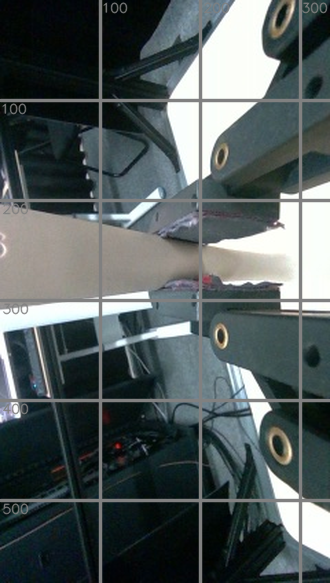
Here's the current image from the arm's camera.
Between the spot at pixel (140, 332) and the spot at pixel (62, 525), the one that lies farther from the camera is the spot at pixel (140, 332).
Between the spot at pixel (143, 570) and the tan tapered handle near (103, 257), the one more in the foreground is the tan tapered handle near (103, 257).
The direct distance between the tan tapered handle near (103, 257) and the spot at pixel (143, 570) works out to 1.47 m.
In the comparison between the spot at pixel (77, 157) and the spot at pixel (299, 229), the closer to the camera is the spot at pixel (299, 229).
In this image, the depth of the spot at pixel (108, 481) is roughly 1.27 m.
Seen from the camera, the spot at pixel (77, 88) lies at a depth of 1.29 m.
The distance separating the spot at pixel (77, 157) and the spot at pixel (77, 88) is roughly 1.14 m.
